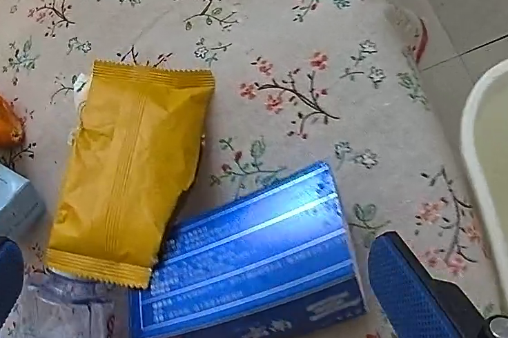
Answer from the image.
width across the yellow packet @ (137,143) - 69 millimeters
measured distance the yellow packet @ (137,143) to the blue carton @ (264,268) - 98 millimeters
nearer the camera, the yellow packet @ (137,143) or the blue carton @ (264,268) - The blue carton
